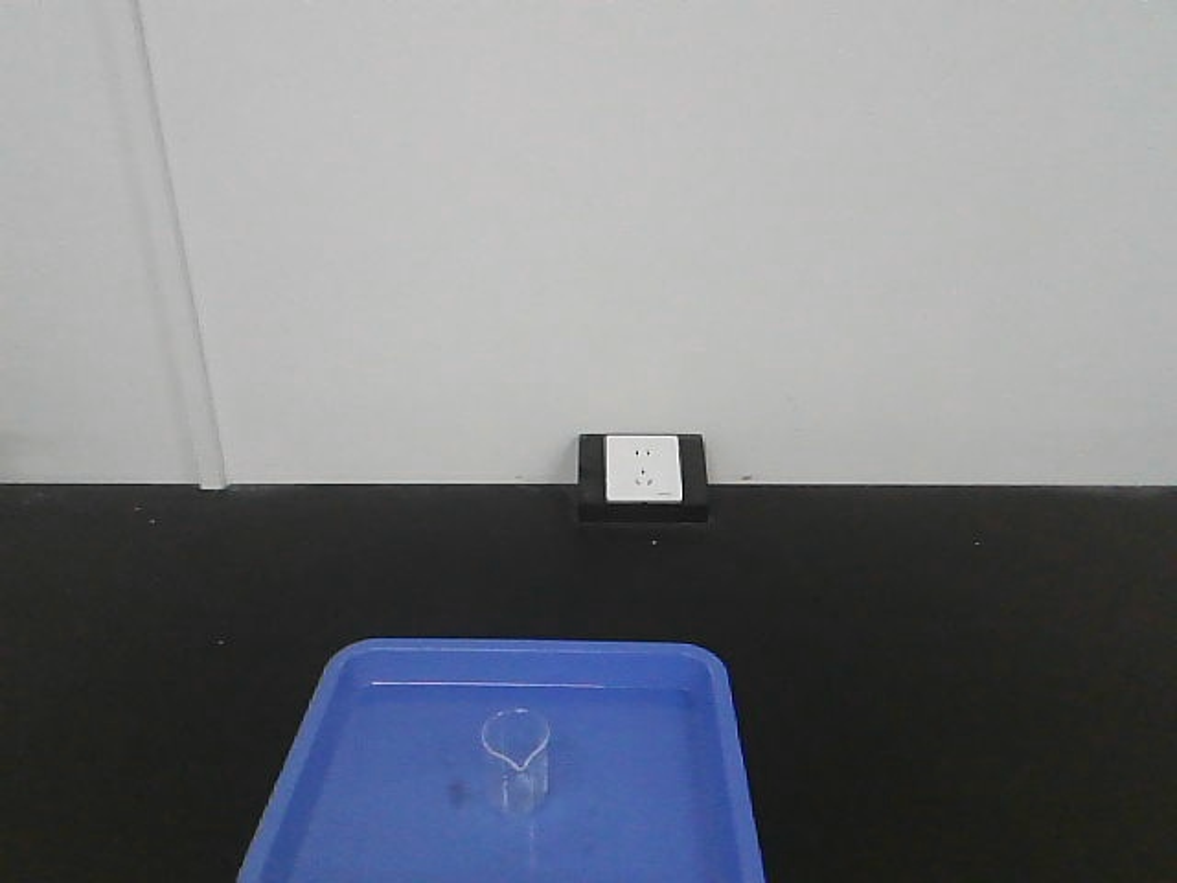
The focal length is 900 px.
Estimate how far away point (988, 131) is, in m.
0.929
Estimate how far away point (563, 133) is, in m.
0.926
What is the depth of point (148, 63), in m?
0.886
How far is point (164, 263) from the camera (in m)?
0.980
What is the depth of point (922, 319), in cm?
101.5
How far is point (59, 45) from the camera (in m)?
0.888
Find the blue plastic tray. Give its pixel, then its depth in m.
(396, 733), 0.725 m
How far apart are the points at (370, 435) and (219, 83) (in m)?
0.403
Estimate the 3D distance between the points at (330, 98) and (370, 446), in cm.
38.5
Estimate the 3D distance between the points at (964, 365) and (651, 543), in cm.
41.7
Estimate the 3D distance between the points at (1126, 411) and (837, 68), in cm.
52.6
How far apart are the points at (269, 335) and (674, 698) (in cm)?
60.4
